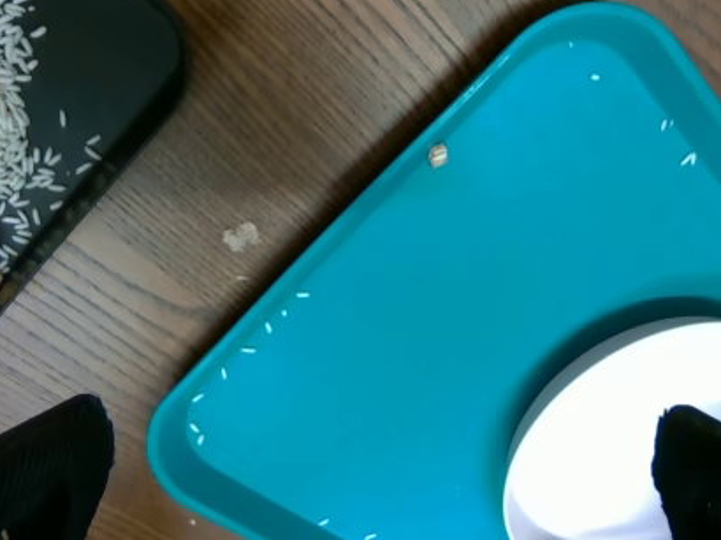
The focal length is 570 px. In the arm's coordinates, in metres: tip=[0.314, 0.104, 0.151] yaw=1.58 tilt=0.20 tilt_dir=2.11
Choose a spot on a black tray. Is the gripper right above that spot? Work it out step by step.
Black tray: pixel (108, 76)
Where the gripper would land: (320, 174)
Offset right in the picture ~ -0.079 m
Offset up in the picture ~ 0.041 m
Picture right, in the arm's axes = (cos(yaw), sin(yaw)) = (cos(1.58), sin(1.58)) = (-0.009, 1.000)
Picture up, in the arm's axes = (-sin(yaw), cos(yaw)) = (-1.000, -0.009)
Move = offset right * picture right + offset up * picture up = -0.079 * (-0.009, 1.000) + 0.041 * (-1.000, -0.009) = (-0.040, -0.079) m
Target = tip + move = (0.314, 0.104) + (-0.040, -0.079) = (0.274, 0.025) m
Length of the move = sqrt((-0.040)**2 + (-0.079)**2) = 0.089 m
Lined up (within 0.02 m)? 0.089 >= 0.02, so no
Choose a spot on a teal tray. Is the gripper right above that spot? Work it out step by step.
Teal tray: pixel (604, 220)
Where the gripper would land: (320, 174)
Offset right in the picture ~ 0.132 m
Offset up in the picture ~ -0.025 m
Picture right, in the arm's axes = (cos(yaw), sin(yaw)) = (cos(1.58), sin(1.58)) = (-0.009, 1.000)
Picture up, in the arm's axes = (-sin(yaw), cos(yaw)) = (-1.000, -0.009)
Move = offset right * picture right + offset up * picture up = 0.132 * (-0.009, 1.000) + (-0.025) * (-1.000, -0.009) = (0.024, 0.132) m
Target = tip + move = (0.314, 0.104) + (0.024, 0.132) = (0.338, 0.236) m
Length of the move = sqrt(0.024**2 + 0.132**2) = 0.134 m
Lined up (within 0.02 m)? 0.134 >= 0.02, so no
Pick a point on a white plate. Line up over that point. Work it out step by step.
White plate: pixel (713, 364)
Where the gripper would land: (320, 174)
Offset right in the picture ~ 0.209 m
Offset up in the picture ~ -0.112 m
Picture right, in the arm's axes = (cos(yaw), sin(yaw)) = (cos(1.58), sin(1.58)) = (-0.009, 1.000)
Picture up, in the arm's axes = (-sin(yaw), cos(yaw)) = (-1.000, -0.009)
Move = offset right * picture right + offset up * picture up = 0.209 * (-0.009, 1.000) + (-0.112) * (-1.000, -0.009) = (0.110, 0.210) m
Target = tip + move = (0.314, 0.104) + (0.110, 0.210) = (0.424, 0.314) m
Length of the move = sqrt(0.110**2 + 0.210**2) = 0.237 m
Lined up before the move (within 0.02 m)? 0.237 >= 0.02, so no
